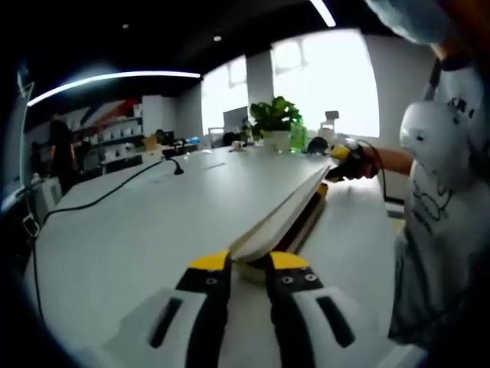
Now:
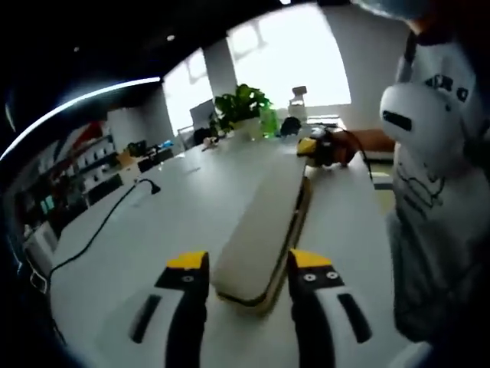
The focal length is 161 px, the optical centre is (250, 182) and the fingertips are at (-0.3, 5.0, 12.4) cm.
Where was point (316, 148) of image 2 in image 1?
[347, 158]
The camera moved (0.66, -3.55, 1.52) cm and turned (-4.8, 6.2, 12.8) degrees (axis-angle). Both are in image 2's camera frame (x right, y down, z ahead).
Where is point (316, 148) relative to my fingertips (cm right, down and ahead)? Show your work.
In image 1: (347, 158)
Lens distortion: too large to triangulate
Estimated depth ~ 29.7 cm
Right of the camera ~ 13.3 cm
Down from the camera ~ -6.8 cm
From the fingertips = (right, down, depth) - fingertips = (13.3, -6.8, 29.7) - (-0.3, 5.0, 12.4) = (13.6, -11.8, 17.3) cm
Between the fingers? no
